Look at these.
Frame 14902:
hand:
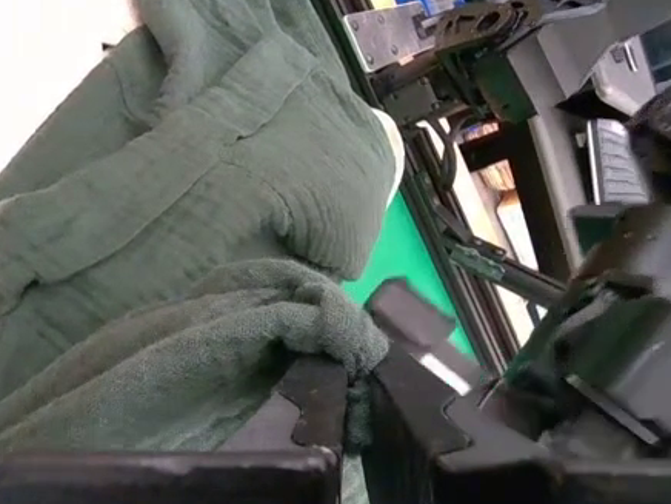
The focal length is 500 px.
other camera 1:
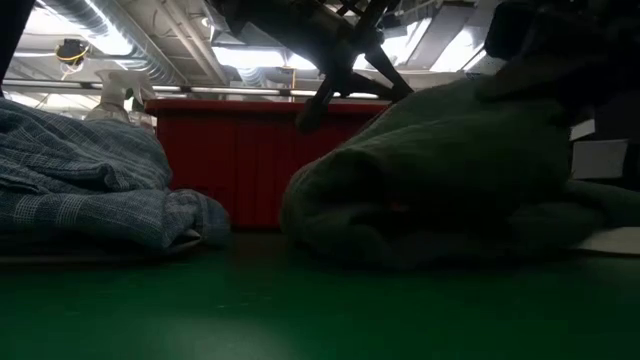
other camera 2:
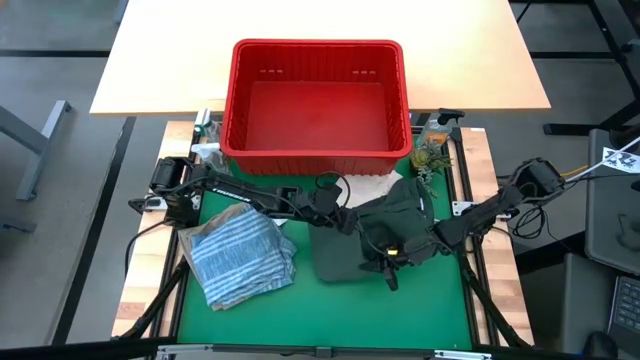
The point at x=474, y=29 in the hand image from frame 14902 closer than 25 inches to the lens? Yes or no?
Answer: yes
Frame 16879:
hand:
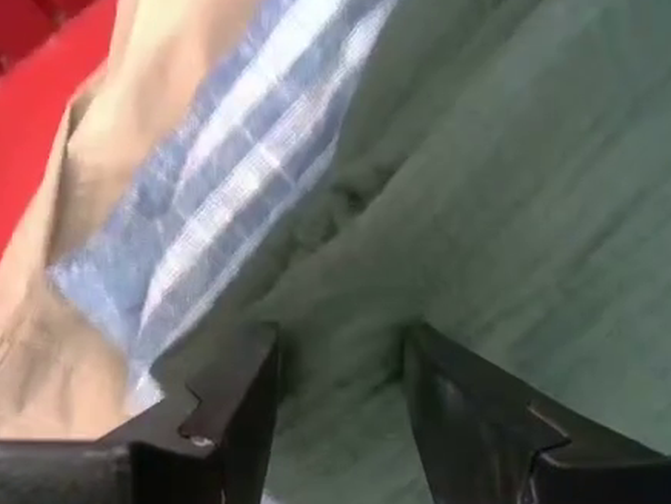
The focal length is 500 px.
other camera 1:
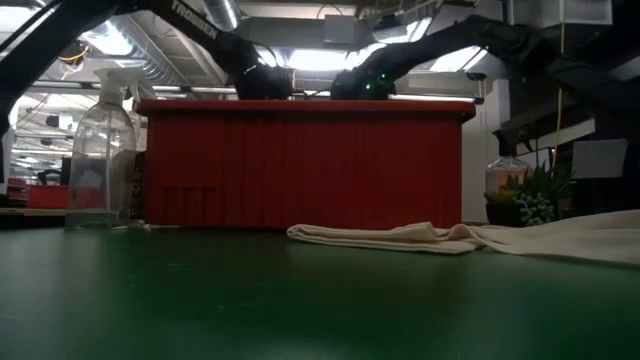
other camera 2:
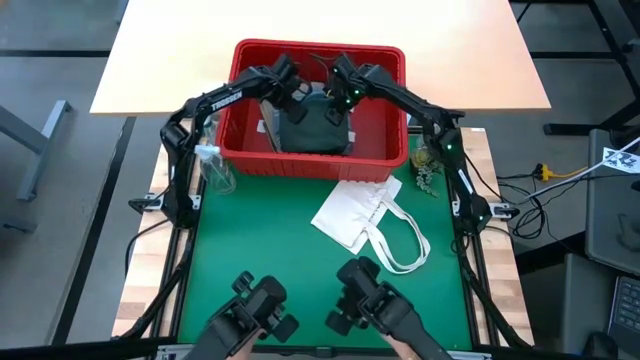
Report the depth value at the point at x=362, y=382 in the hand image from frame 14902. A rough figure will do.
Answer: 3 inches
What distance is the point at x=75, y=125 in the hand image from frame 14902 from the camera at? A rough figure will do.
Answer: 8 inches
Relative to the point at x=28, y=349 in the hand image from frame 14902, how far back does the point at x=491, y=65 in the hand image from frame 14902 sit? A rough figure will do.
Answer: 9 inches
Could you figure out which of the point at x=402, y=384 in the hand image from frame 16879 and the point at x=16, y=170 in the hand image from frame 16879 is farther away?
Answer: the point at x=16, y=170 in the hand image from frame 16879
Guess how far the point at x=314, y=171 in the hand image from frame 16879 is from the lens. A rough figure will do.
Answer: 4 inches
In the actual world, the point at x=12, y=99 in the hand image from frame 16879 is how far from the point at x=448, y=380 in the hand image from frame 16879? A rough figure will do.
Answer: 9 inches
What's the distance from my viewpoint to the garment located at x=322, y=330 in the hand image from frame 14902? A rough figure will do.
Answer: 4 inches
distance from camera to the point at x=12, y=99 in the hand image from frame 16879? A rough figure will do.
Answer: 8 inches
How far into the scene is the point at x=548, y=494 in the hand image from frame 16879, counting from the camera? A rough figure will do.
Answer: 2 inches
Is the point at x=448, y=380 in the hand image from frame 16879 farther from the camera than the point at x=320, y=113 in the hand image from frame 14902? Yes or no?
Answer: no
